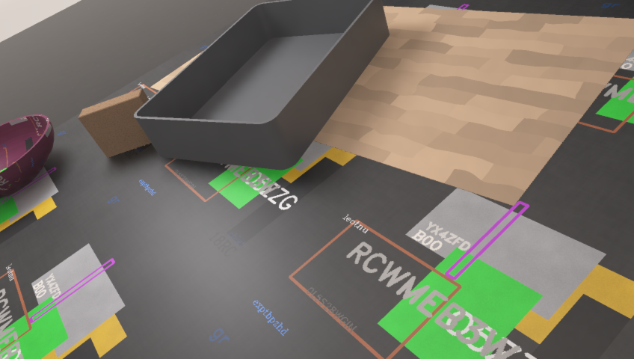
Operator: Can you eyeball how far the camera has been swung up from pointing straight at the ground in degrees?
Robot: Approximately 52 deg.
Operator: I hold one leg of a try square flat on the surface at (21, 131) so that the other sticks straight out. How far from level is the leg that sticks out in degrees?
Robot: Approximately 30 deg.
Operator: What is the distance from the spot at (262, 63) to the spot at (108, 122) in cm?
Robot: Approximately 19.9 cm.
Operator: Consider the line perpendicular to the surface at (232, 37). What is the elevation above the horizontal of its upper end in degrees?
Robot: Approximately 0 deg.
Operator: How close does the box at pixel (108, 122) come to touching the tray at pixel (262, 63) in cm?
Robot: Approximately 1.1 cm.
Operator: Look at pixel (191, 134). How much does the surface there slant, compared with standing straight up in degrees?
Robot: Approximately 0 deg.
